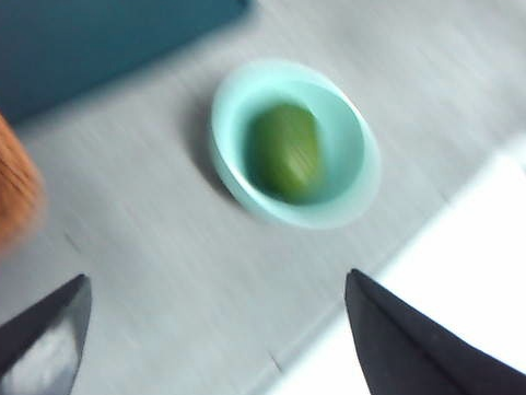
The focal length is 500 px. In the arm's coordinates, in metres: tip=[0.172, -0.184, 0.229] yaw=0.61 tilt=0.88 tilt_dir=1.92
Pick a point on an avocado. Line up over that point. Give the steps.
Avocado: at (288, 151)
Spot straight below the gripper: (119, 371)
Error right in the picture ≈ 0.103 m
Error up in the picture ≈ 0.145 m
Picture right, in the arm's axes = (cos(yaw), sin(yaw)) = (cos(0.61), sin(0.61)) = (0.820, 0.573)
Picture up, in the arm's axes = (-sin(yaw), cos(yaw)) = (-0.573, 0.820)
Move = error right · picture right + error up · picture up = 0.103 · (0.820, 0.573) + 0.145 · (-0.573, 0.820) = (0.001, 0.178) m
Target = tip + move = (0.172, -0.184) + (0.001, 0.178) = (0.173, -0.006) m
Length of the move = √(0.001² + 0.178²) = 0.178 m
Lined up before moving (within 0.02 m)? 0.178 ≥ 0.02, so no
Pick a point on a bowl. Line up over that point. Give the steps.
Bowl: at (350, 131)
Spot straight below the gripper: (119, 371)
Error right in the picture ≈ 0.155 m
Error up in the picture ≈ 0.170 m
Picture right, in the arm's axes = (cos(yaw), sin(yaw)) = (cos(0.61), sin(0.61)) = (0.820, 0.573)
Picture up, in the arm's axes = (-sin(yaw), cos(yaw)) = (-0.573, 0.820)
Move = error right · picture right + error up · picture up = 0.155 · (0.820, 0.573) + 0.170 · (-0.573, 0.820) = (0.030, 0.228) m
Target = tip + move = (0.172, -0.184) + (0.030, 0.228) = (0.202, 0.044) m
Length of the move = √(0.030² + 0.228²) = 0.230 m
Lined up before moving (within 0.02 m)? 0.230 ≥ 0.02, so no
